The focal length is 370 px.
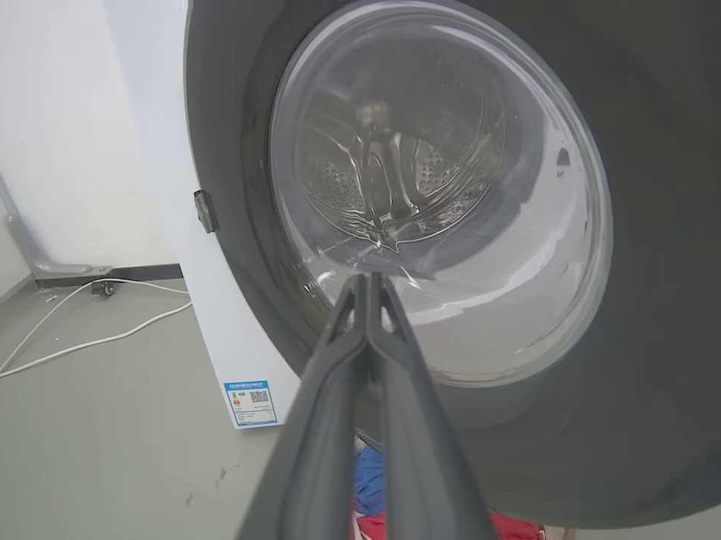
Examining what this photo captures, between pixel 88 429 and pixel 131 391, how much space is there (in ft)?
0.323

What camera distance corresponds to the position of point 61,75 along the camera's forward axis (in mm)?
852

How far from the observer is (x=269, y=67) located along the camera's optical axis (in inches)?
13.60

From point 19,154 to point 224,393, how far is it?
0.877 m

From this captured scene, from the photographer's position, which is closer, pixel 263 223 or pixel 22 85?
pixel 263 223

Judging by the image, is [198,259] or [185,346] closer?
[198,259]

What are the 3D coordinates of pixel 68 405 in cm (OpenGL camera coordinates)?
(-60.1, -28.0, -78.0)

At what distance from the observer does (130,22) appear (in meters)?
0.351

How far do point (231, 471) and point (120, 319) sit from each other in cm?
61.3

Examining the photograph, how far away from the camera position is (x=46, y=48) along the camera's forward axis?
0.818 m

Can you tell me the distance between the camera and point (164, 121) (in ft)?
1.305

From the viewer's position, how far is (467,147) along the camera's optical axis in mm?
454

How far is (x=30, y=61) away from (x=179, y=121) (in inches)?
30.51

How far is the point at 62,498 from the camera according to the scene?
0.614m

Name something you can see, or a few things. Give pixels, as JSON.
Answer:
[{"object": "door", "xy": [695, 262]}]

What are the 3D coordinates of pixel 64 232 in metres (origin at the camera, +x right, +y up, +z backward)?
(-0.839, 0.106, -1.069)

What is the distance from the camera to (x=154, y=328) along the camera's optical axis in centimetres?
97.7
